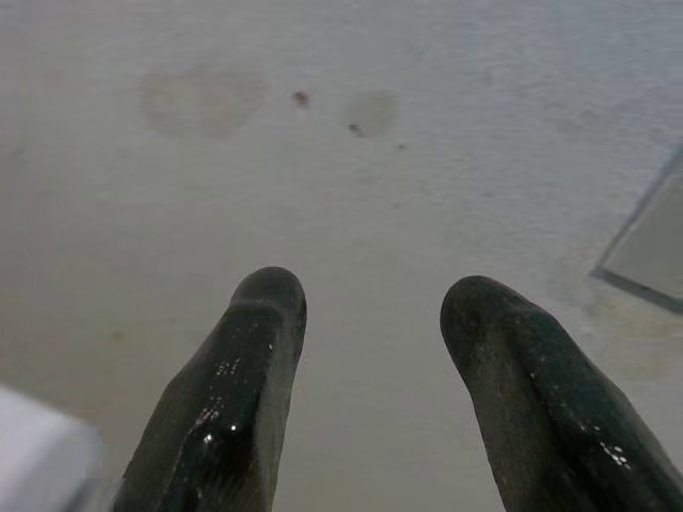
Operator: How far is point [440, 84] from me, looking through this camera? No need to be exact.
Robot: ~0.23 m
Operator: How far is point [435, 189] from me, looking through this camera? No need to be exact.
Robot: ~0.25 m
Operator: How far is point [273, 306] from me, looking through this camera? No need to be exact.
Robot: ~0.08 m
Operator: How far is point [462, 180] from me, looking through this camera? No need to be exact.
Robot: ~0.25 m
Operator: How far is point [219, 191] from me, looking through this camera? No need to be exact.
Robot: ~0.28 m
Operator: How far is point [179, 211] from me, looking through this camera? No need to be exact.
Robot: ~0.29 m
